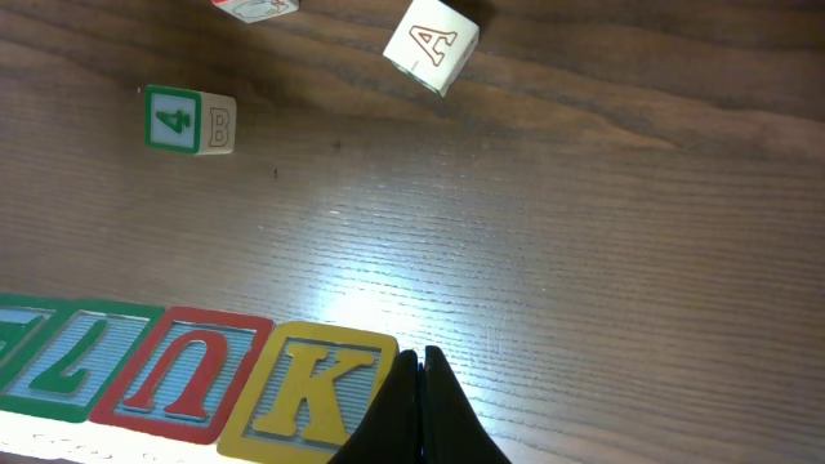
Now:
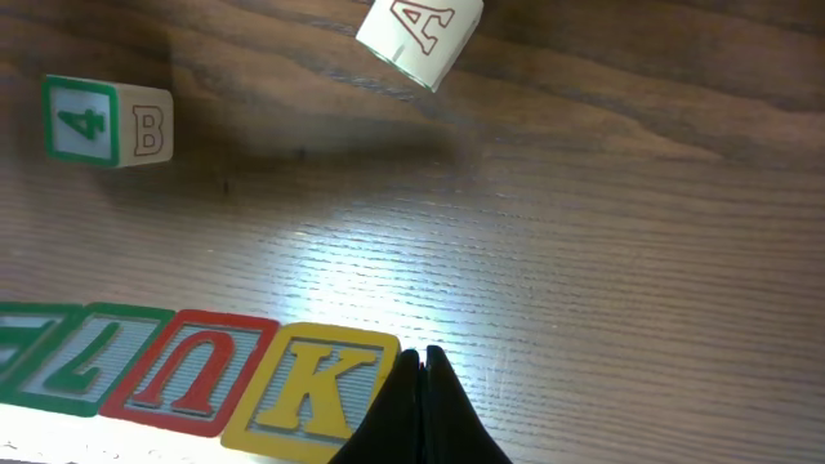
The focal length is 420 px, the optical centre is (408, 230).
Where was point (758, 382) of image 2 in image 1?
[719, 338]
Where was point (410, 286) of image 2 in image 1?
[423, 256]
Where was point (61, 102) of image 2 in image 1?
[158, 105]
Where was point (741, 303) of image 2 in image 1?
[700, 269]
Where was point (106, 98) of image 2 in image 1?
[193, 101]
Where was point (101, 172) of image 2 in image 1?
[180, 162]
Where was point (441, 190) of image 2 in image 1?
[448, 175]
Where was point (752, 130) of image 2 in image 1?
[698, 124]
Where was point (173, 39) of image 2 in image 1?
[239, 58]
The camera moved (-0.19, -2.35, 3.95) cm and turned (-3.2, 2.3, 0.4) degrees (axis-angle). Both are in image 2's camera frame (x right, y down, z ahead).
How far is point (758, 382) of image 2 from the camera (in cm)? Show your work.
Match in image 1: (719, 338)
Lens distortion: small
Without the rotation = (719, 338) rotated by (3.2, -2.3, -0.4) degrees = (691, 309)
Shift in y = 309 − 382 = -73 px
Pixels from centre = 309 − 230 = 79 px
Depth = (focal length × move down − pixels from centre × move ahead) ÷ shift = (420 × (-2.35) − 79 × 3.95) ÷ (-73) = (-987 − 312.05) ÷ (-73) = -1299.05 ÷ (-73) = 17.8 cm
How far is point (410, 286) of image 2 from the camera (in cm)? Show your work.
Match in image 1: (423, 256)
Lens distortion: small
Without the rotation = (423, 256) rotated by (3.2, -2.3, -0.4) degrees = (406, 232)
Shift in y = 232 − 286 = -54 px
Pixels from centre = 232 − 230 = 2 px
Depth = (focal length × move down − pixels from centre × move ahead) ÷ shift = (420 × (-2.35) − 2 × 3.95) ÷ (-54) = (-987 − 7.9) ÷ (-54) = -994.9 ÷ (-54) = 18.4 cm
